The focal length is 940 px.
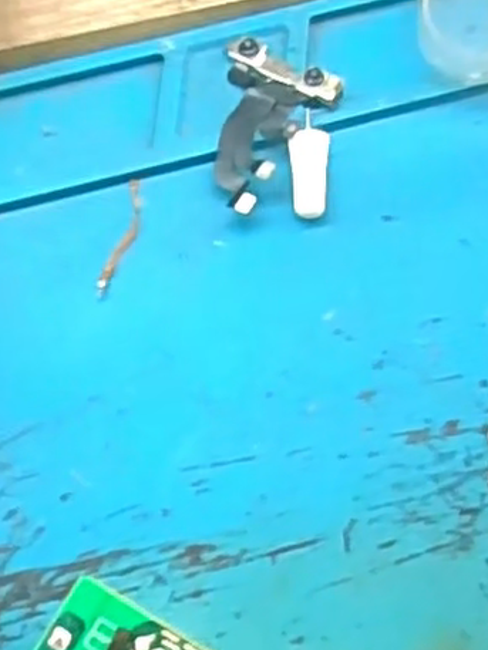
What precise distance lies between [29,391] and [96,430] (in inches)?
0.80

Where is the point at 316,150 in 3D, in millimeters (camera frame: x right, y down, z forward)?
(20, -47, 255)

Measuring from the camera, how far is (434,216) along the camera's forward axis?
255 mm

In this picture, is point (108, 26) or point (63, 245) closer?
point (63, 245)

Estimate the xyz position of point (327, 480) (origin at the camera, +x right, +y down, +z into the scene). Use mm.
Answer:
(21, 38, 232)

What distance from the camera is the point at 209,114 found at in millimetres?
262

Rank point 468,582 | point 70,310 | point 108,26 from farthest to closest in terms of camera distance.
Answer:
point 108,26 > point 70,310 > point 468,582

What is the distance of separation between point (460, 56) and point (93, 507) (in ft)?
0.526

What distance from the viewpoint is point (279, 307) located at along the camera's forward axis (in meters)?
0.247

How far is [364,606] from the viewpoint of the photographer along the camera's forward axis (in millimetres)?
223

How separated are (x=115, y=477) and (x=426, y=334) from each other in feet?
0.285

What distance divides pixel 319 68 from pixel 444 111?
0.123 ft

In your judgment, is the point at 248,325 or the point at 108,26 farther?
the point at 108,26

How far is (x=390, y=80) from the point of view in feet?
0.869

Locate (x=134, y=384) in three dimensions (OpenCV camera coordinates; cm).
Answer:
(-2.8, 1.5, 24.1)

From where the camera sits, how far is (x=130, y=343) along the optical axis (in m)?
0.244

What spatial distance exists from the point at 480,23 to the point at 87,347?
14.6cm

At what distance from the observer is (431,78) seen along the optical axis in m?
0.265

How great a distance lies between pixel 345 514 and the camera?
0.753 feet

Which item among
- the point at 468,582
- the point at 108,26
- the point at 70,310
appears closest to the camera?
the point at 468,582

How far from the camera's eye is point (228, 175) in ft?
0.833
